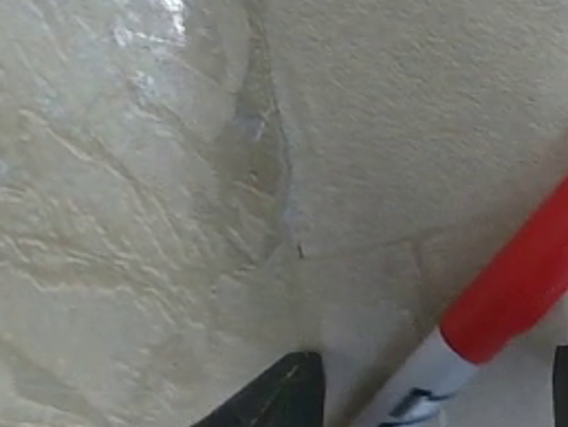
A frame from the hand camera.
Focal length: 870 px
How far are point 18,357 and point 483,144 from each other? Answer in centimeters. Round it. Spell it out. Answer: Nine centimetres
What's the camera's distance to point 276,410? Answer in centimeters. Round it. Spell it out. Answer: Eleven centimetres
Give me the direct distance from point 64,377 to point 258,348. Answer in centimeters. Round it. Spell it out. Answer: Three centimetres
